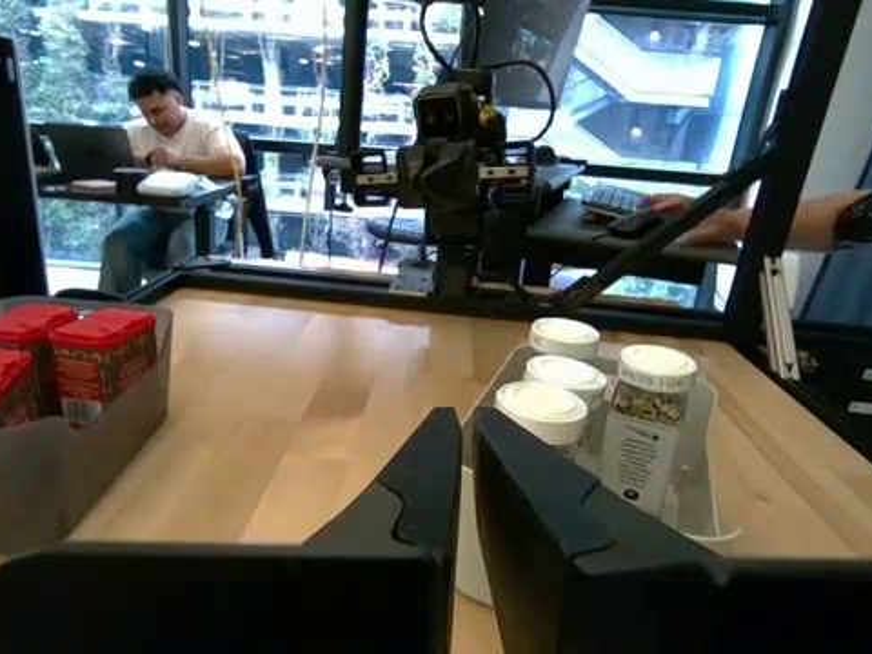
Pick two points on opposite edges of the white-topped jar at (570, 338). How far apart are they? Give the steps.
Real span ≈ 4.3 cm
Opposite edges: (531, 332), (598, 343)
Span in pixels = √((598 - 531)² + (343 - 332)²) = 68 px
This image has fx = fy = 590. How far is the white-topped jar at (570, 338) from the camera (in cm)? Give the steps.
Distance = focal length × real span / span in pixels = 590 × 4.3 / 68 = 37.3 cm
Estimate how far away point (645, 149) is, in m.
3.051
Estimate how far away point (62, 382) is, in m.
0.396
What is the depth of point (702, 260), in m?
0.962
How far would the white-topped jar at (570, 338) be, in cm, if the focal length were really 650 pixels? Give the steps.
Distance = focal length × real span / span in pixels = 650 × 4.3 / 68 = 41.1 cm
